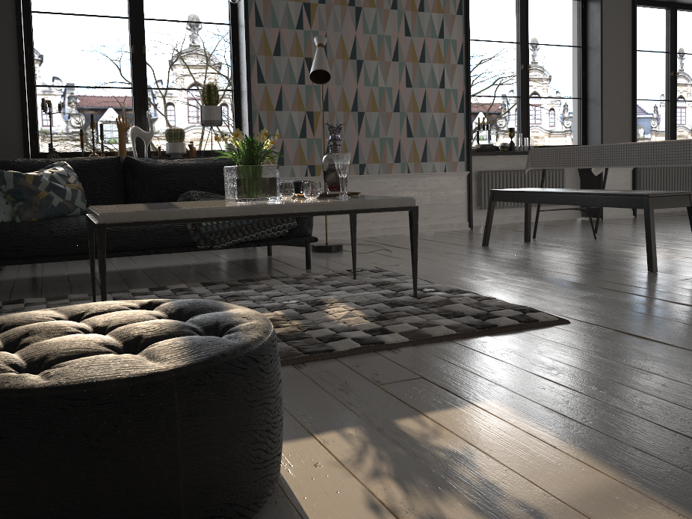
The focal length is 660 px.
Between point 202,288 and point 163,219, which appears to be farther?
point 202,288

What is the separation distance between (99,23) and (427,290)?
34.8 metres

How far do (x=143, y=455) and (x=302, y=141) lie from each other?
513 centimetres

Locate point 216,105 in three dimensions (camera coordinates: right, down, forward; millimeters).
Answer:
(-1110, -1313, 5573)

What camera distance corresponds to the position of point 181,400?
1085mm

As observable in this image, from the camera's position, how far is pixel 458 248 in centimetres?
525

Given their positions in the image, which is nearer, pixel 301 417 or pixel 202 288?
pixel 301 417

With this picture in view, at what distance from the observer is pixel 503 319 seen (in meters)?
2.71

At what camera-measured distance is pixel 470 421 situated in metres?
1.73

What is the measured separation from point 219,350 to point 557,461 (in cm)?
80

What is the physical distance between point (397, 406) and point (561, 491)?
1.88ft

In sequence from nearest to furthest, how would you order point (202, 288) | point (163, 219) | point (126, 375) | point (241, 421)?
point (126, 375), point (241, 421), point (163, 219), point (202, 288)

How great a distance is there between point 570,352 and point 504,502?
3.64 ft

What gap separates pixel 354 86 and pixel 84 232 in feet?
10.6

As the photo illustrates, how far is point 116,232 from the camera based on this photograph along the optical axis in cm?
381

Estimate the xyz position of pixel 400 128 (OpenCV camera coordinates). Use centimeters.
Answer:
(54, -128, 639)

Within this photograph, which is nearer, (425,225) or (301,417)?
(301,417)

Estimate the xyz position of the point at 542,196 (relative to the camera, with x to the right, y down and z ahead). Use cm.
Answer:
(141, -45, 474)

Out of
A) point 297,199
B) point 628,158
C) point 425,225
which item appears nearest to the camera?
point 297,199

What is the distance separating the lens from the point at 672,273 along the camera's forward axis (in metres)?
3.85

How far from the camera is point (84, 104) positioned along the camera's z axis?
3340 cm

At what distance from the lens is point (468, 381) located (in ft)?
6.67

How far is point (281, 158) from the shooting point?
19.5ft
